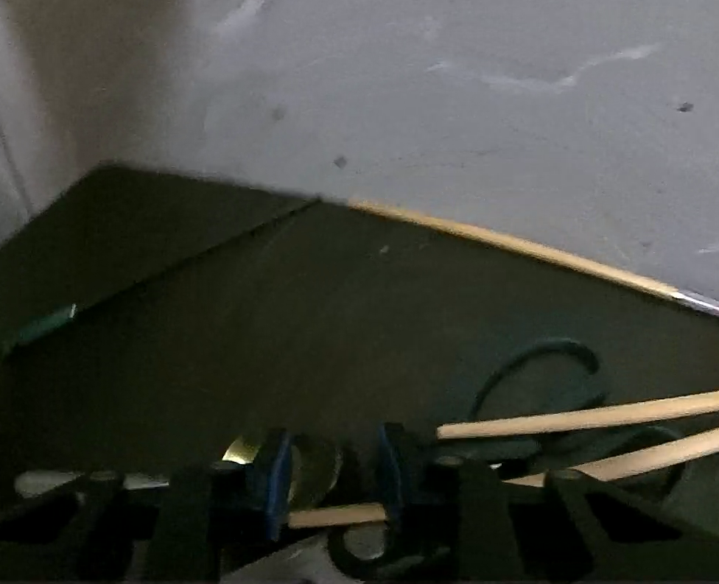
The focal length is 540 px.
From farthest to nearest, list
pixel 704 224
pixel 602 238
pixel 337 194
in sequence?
1. pixel 337 194
2. pixel 602 238
3. pixel 704 224

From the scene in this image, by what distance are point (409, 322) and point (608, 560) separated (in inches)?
6.62

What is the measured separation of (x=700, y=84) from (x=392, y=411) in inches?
6.56

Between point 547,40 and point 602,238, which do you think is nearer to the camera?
point 547,40

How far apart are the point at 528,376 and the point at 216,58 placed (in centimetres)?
21.8

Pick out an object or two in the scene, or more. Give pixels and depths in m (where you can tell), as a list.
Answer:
- spoon bowl [314, 463]
- chopstick [335, 514]: 0.151 m

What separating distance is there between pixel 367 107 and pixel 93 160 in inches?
10.40

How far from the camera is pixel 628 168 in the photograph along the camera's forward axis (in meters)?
0.20

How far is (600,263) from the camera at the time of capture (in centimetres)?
23.2

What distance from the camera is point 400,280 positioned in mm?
245

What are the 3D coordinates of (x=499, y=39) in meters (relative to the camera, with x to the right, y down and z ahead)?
(0.054, -0.097, 0.190)

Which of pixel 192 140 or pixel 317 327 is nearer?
pixel 317 327

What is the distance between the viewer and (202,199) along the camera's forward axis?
0.32 m

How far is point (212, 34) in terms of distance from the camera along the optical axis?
25.4 cm

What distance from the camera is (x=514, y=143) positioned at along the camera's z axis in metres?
0.22

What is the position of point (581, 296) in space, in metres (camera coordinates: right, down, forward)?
(0.096, 0.002, 0.224)

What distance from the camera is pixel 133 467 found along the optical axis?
0.623 ft

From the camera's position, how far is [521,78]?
197mm
